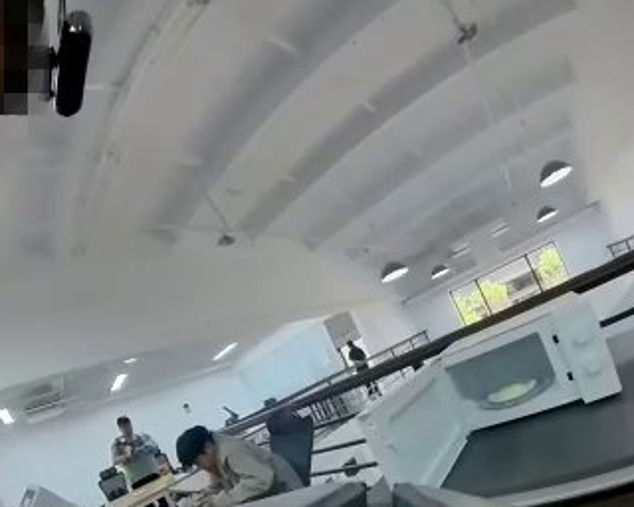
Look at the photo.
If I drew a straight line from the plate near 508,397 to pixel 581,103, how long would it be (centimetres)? About 584cm.
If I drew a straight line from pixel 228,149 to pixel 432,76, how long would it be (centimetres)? About 260cm.
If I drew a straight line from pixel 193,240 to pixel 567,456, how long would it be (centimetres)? About 504cm.
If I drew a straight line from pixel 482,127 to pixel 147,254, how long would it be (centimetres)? About 543cm.
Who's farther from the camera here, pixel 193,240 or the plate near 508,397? I think pixel 193,240.
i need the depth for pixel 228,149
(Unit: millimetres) 3535mm or so.
